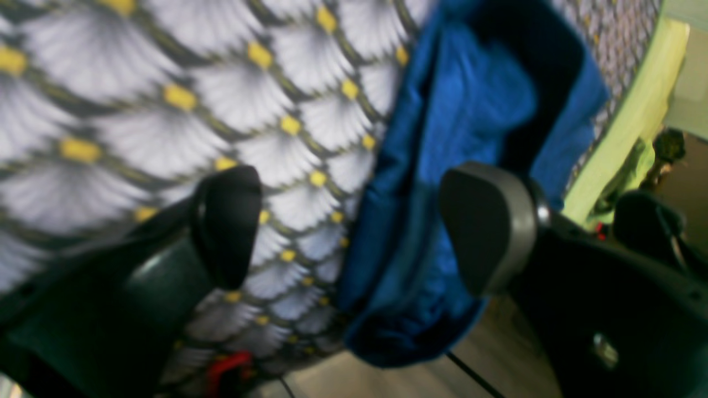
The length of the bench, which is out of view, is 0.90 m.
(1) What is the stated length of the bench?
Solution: The stated length of the bench is 0.90 m.
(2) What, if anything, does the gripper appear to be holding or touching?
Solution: The gripper's right finger appears to be at or against the crumpled blue fabric, although a firm grasp is not evident.
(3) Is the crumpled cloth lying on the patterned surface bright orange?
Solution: No, the crumpled cloth is blue.
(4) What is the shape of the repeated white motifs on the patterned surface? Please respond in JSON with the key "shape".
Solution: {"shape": "fan-like scallop"}
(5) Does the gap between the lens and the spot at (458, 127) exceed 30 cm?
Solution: nope
